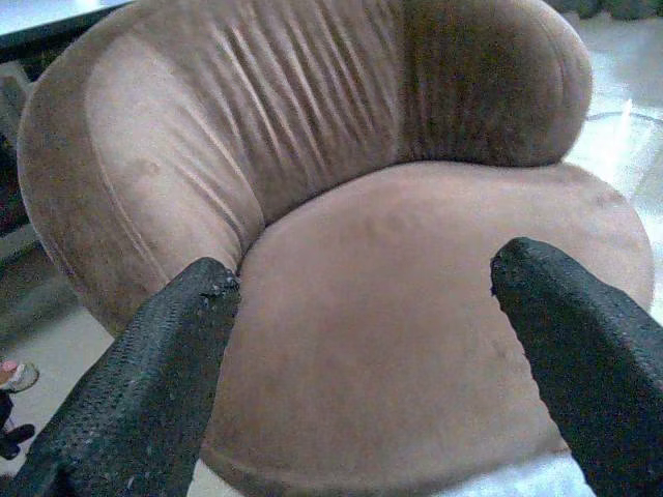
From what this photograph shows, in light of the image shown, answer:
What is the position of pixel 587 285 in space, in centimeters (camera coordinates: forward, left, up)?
(7.7, -4.7, -0.6)

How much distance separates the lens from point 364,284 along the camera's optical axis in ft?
1.869

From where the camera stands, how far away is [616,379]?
63 millimetres

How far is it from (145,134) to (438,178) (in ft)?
1.619

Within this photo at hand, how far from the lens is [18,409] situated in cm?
99.4

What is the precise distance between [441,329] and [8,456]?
0.984m

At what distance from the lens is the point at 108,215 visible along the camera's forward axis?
1.393 feet

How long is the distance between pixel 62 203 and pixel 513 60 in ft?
2.249

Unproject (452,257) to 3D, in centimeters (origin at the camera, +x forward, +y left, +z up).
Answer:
(58.0, -16.0, -0.9)

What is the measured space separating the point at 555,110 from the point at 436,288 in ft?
1.327

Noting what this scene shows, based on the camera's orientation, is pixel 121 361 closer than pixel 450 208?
Yes

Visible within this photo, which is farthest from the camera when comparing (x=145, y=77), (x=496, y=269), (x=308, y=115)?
(x=308, y=115)

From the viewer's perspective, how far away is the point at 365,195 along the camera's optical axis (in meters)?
0.754

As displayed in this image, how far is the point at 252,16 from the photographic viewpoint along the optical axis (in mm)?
665

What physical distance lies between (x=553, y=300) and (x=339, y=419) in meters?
0.429

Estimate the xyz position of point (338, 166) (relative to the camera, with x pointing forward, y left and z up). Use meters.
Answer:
(0.783, -0.004, 0.158)

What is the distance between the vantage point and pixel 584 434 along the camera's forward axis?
0.072 meters

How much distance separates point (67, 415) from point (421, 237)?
23.13 inches

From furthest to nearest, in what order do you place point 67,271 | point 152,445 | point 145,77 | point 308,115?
point 308,115
point 145,77
point 67,271
point 152,445

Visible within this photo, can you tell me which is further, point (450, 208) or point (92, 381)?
point (450, 208)

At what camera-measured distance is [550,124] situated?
71.5 cm

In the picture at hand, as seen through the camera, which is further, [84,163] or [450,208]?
[450,208]

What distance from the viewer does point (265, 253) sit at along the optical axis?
2.266 feet
